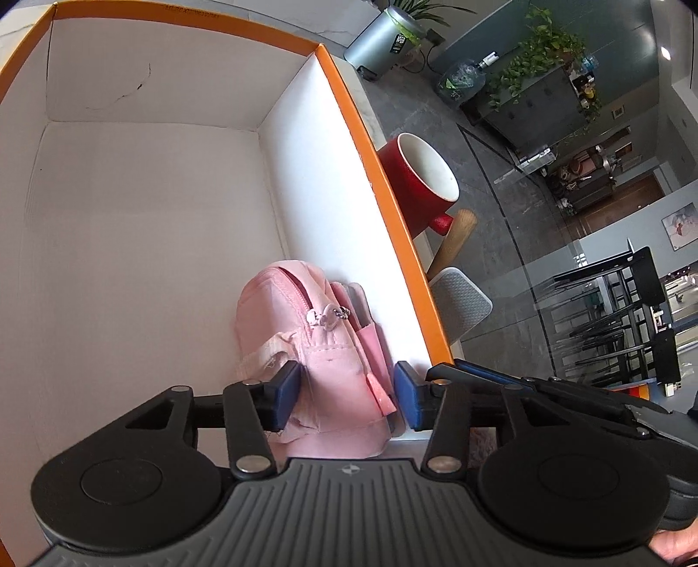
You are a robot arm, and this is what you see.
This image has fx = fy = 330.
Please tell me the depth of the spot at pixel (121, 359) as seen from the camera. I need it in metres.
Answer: 0.159 metres, roughly.
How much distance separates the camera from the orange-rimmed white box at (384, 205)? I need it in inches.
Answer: Somewhere near 7.4 inches.
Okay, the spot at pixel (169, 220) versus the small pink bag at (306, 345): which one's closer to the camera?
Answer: The small pink bag at (306, 345), it seems.
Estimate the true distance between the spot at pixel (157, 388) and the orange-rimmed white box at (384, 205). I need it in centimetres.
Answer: About 17.8 centimetres.
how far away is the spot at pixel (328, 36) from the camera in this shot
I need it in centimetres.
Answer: 134.1 centimetres, roughly.
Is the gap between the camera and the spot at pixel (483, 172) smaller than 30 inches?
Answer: Nope.
